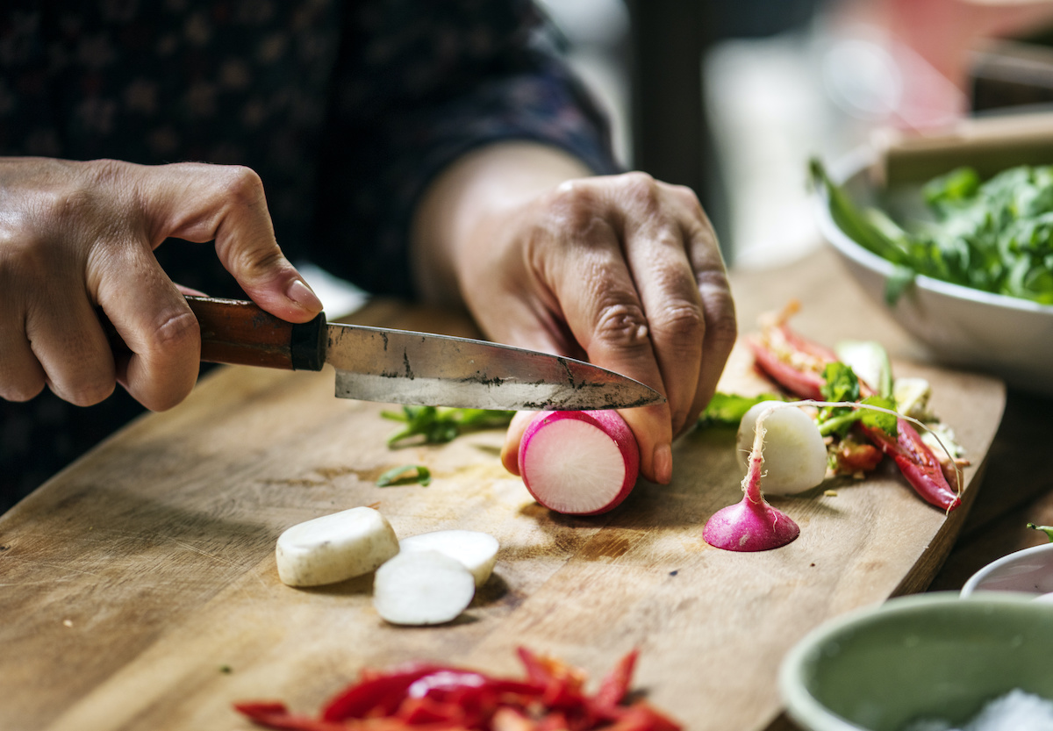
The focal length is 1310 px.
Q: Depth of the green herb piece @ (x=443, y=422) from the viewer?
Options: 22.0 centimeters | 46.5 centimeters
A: 46.5 centimeters
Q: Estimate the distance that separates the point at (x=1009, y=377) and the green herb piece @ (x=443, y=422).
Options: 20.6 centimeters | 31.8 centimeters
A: 20.6 centimeters
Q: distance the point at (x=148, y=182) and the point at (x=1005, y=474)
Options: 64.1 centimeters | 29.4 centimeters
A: 29.4 centimeters
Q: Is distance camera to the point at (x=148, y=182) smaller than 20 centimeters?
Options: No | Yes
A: No
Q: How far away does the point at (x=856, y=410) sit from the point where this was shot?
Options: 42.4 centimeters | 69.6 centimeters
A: 42.4 centimeters
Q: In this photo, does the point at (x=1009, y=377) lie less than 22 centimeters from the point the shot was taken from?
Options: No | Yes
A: No
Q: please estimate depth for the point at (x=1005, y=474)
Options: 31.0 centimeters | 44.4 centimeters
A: 44.4 centimeters
